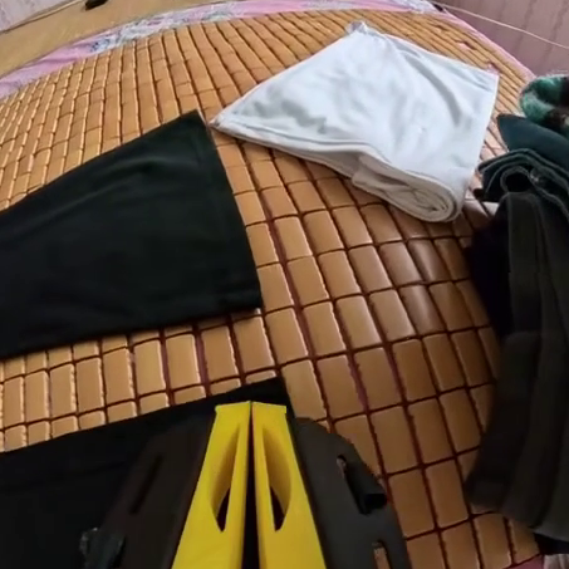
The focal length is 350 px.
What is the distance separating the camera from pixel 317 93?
378 millimetres

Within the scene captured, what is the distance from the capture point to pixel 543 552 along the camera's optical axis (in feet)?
0.502

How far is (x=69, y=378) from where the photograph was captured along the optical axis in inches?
8.98

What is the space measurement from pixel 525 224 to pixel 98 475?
33.4cm

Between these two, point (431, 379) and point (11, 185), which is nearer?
point (431, 379)

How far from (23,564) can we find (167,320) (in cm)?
21.4

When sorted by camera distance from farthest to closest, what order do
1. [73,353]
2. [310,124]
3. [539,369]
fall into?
[310,124] → [73,353] → [539,369]

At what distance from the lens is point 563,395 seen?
0.152 metres

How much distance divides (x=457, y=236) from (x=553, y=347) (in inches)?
5.74

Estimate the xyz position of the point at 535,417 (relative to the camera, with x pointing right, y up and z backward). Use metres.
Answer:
(0.143, -0.061, -0.160)

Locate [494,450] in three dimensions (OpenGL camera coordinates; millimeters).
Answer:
(133, -90, -179)

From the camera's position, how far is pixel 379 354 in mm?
232

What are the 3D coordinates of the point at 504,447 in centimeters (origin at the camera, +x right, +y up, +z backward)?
(13.6, -8.6, -17.4)

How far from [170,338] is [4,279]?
0.197 meters

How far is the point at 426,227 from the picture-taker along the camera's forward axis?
295 millimetres

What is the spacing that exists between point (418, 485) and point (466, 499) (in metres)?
0.035

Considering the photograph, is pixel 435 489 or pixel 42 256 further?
pixel 42 256

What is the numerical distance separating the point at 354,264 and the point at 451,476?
16.5 centimetres

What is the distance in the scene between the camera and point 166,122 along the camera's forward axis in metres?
0.399

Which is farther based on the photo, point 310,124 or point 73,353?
point 310,124

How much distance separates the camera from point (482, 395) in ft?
0.714

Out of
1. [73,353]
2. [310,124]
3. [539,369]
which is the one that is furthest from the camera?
[310,124]

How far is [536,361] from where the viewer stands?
17.3cm
